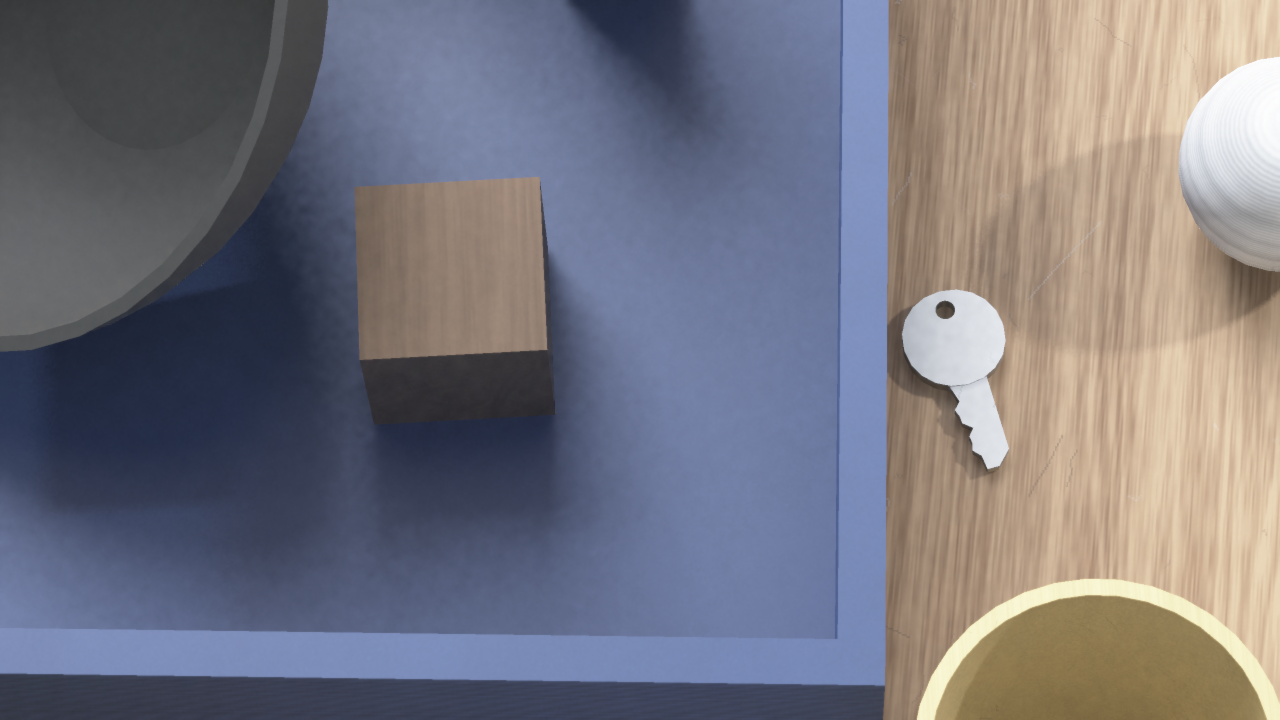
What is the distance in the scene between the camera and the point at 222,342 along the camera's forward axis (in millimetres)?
1003

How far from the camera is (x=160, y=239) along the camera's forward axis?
38.93 inches

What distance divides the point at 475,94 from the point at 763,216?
0.213 feet

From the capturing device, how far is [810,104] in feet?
3.340

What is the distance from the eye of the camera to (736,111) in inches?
40.08

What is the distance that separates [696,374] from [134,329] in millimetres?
114

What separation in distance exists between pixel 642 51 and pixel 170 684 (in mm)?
189

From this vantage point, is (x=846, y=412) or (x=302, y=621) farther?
(x=302, y=621)

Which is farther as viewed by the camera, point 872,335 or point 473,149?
point 473,149

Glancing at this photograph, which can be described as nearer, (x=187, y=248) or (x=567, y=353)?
(x=187, y=248)

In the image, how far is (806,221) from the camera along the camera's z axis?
39.72 inches

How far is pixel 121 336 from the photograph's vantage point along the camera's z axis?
3.294 feet

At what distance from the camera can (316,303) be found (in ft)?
3.299

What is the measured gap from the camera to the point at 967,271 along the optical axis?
1007 mm

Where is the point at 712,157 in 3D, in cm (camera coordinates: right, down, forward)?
(1.5, -4.1, 101.5)

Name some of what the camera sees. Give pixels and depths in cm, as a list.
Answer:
- key (961,363): 99.7 cm

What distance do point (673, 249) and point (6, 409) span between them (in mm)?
138

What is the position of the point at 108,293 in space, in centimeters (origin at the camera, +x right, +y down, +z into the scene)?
(-10.4, -1.3, 97.8)
